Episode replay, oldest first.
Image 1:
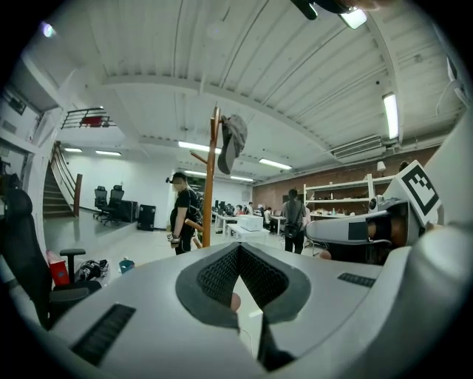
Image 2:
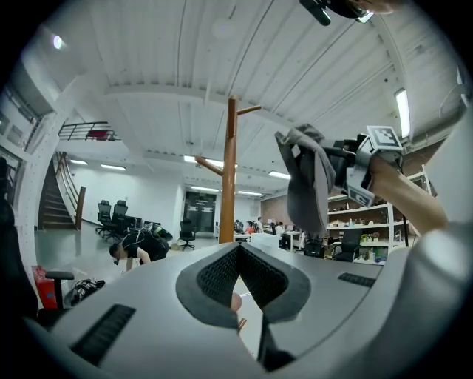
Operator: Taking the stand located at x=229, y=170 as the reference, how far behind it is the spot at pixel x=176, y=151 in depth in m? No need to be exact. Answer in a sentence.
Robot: Along the optical axis, the spot at pixel x=176, y=151 is offset behind the stand located at x=229, y=170 by 2.5 m.
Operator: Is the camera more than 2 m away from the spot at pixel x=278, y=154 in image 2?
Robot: Yes.
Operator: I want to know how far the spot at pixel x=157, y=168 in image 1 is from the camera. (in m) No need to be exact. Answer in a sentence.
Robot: Measured from the camera, the spot at pixel x=157, y=168 in image 1 is 3.5 m away.
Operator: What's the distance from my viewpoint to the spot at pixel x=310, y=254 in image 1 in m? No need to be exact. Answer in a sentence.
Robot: As far as I can tell, the spot at pixel x=310, y=254 in image 1 is 2.3 m from the camera.
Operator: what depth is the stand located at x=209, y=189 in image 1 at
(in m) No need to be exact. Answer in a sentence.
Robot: The stand located at x=209, y=189 in image 1 sits 0.4 m from the camera.
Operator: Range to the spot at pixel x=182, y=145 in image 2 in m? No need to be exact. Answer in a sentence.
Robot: The scene depth at the spot at pixel x=182, y=145 in image 2 is 2.5 m.
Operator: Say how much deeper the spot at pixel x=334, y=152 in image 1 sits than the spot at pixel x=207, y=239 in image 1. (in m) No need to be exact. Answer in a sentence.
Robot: Taking the spot at pixel x=207, y=239 in image 1 as the reference, the spot at pixel x=334, y=152 in image 1 is farther away by 2.0 m.
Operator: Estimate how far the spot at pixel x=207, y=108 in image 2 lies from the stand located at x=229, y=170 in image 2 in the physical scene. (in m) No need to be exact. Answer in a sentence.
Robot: The spot at pixel x=207, y=108 in image 2 lies at a distance from the stand located at x=229, y=170 in image 2 of about 1.8 m.
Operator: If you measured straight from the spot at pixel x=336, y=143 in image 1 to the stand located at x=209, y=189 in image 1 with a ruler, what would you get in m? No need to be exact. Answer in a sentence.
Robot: The vector from the spot at pixel x=336, y=143 in image 1 to the stand located at x=209, y=189 in image 1 has a length of 3.5 m.
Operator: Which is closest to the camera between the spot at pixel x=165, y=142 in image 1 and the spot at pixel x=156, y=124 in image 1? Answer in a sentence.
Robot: Measured from the camera, the closer of the spot at pixel x=165, y=142 in image 1 and the spot at pixel x=156, y=124 in image 1 is the spot at pixel x=156, y=124 in image 1.
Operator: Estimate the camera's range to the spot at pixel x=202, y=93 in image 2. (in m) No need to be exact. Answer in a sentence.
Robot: Along the camera's viewing axis, the spot at pixel x=202, y=93 in image 2 is 1.2 m out.
